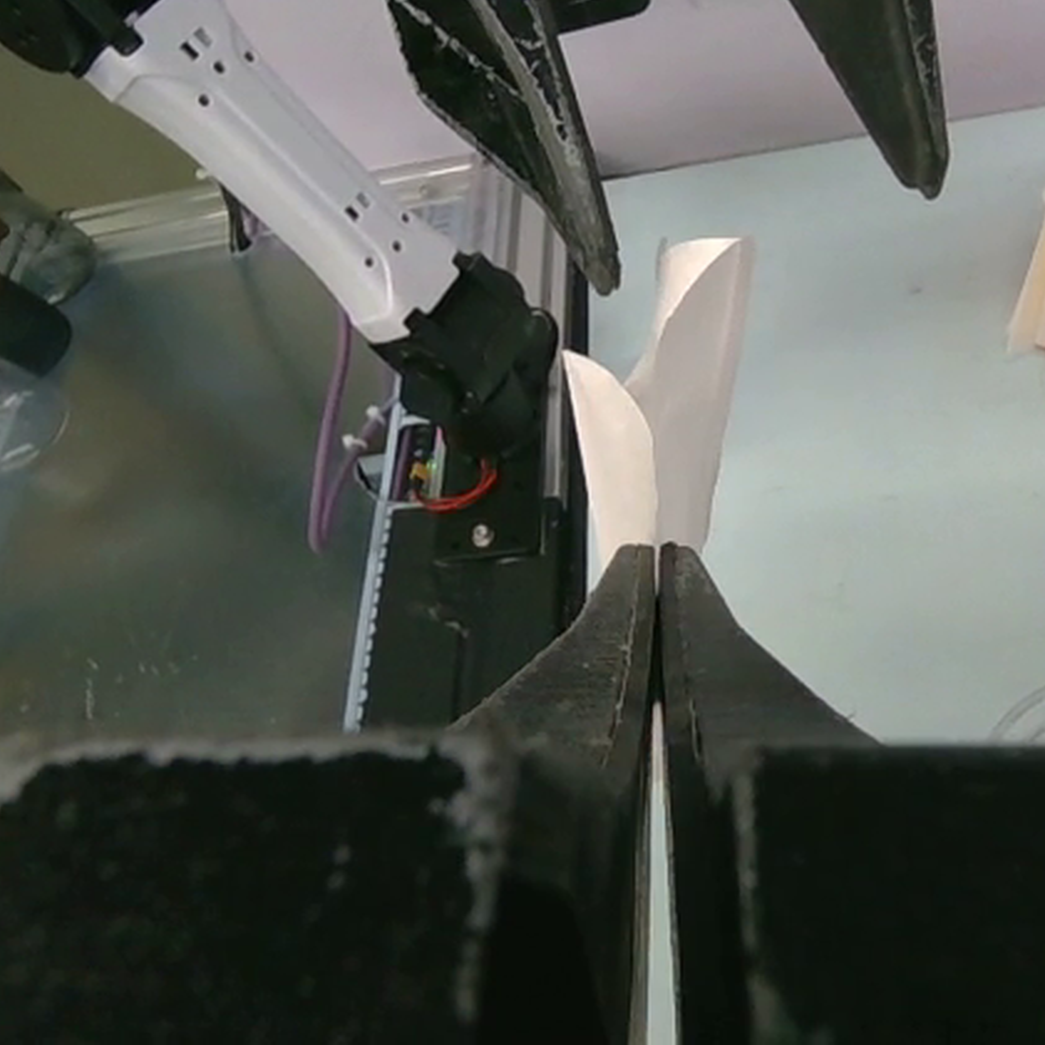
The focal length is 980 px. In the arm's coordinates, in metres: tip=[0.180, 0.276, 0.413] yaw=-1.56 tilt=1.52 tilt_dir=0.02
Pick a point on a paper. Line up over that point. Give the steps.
Paper: pixel (651, 430)
Spot straight below the gripper: (797, 968)
Offset right in the image ≈ -0.001 m
Offset up in the image ≈ 0.023 m
Image right, in the arm's axes = (cos(yaw), sin(yaw)) = (cos(-1.56), sin(-1.56)) = (0.011, -1.000)
Image up, in the arm's axes = (-sin(yaw), cos(yaw)) = (1.000, 0.011)
Move = offset right × image right + offset up × image up = -0.001 × (0.011, -1.000) + 0.023 × (1.000, 0.011) = (0.023, 0.001) m
Target = tip + move = (0.180, 0.276) + (0.023, 0.001) = (0.203, 0.277) m
Length of the move = √(0.023² + 0.001²) = 0.023 m
Already lined up (within 0.02 m)? 0.023 ≥ 0.02, so no
